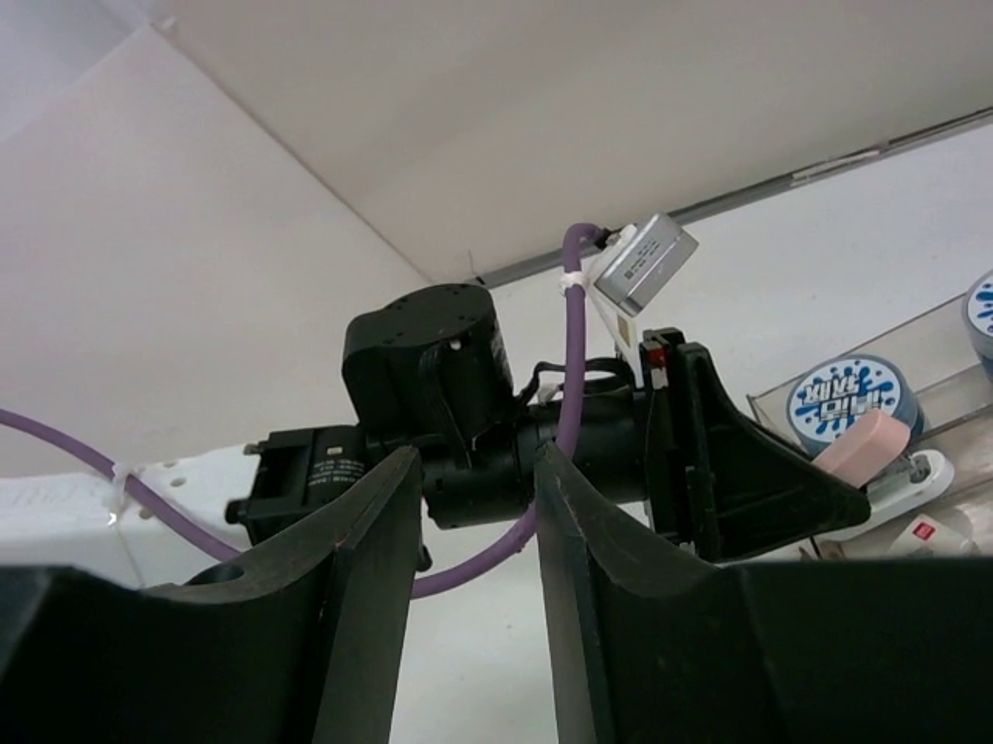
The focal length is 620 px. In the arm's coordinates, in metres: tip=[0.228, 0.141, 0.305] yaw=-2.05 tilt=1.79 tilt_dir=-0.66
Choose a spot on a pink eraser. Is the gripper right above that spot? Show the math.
Pink eraser: at (877, 437)
Going straight down, the gripper lands: below the image
Offset right in the image ≈ 0.085 m
Offset up in the image ≈ 0.097 m
Image right, in the arm's axes = (cos(yaw), sin(yaw)) = (cos(-2.05), sin(-2.05)) = (-0.461, -0.887)
Image up, in the arm's axes = (-sin(yaw), cos(yaw)) = (0.887, -0.461)
Move = offset right × image right + offset up × image up = 0.085 × (-0.461, -0.887) + 0.097 × (0.887, -0.461) = (0.047, -0.120) m
New position = tip + move = (0.228, 0.141) + (0.047, -0.120) = (0.275, 0.021) m
Distance to move = √(0.047² + (-0.120)²) = 0.129 m
Lined up (within 0.02 m)? 0.129 ≥ 0.02, so no
